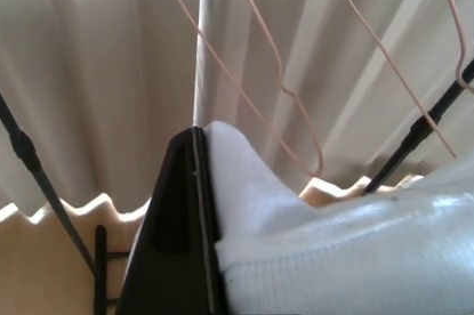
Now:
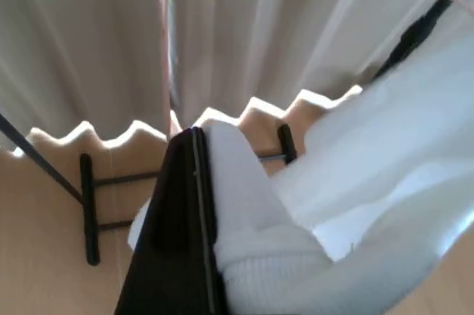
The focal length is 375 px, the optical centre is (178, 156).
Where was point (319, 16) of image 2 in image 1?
[332, 109]
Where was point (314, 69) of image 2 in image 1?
[326, 157]
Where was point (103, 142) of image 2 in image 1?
[119, 215]
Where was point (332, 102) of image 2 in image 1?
[342, 191]
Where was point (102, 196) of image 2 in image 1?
[113, 270]
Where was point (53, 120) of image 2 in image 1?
[74, 189]
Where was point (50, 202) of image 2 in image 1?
[62, 272]
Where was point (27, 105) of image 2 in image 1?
[55, 173]
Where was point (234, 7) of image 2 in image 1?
[257, 97]
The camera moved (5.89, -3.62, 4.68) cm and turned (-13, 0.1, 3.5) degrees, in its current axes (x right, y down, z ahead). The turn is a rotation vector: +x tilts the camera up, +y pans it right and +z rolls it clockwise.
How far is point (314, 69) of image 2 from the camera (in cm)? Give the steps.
In image 1: (326, 157)
Lens distortion: small
With the camera's turn undone = (326, 157) rotated by (13, -0.1, -3.5) degrees = (327, 61)
Disparity in x = 327 - 314 = 13 px
Pixels from centre = 327 - 178 = 149 px
Depth = (focal length * move right - pixels from centre * move ahead) / disparity = (375 * 5.89 - 149 * 4.68) / 13 = (2208.75 - 697.32) / 13 = 1511.43 / 13 = 116.3 cm
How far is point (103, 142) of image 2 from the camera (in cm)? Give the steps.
In image 1: (119, 215)
Lens distortion: small
With the camera's turn undone = (119, 215) rotated by (13, -0.1, -3.5) degrees = (120, 133)
Disparity in x = 120 - 103 = 17 px
Pixels from centre = 120 - 178 = -58 px
Depth = (focal length * move right - pixels from centre * move ahead) / disparity = (375 * 5.89 - (-58) * 4.68) / 17 = (2208.75 - (-271.44)) / 17 = 2480.19 / 17 = 145.9 cm
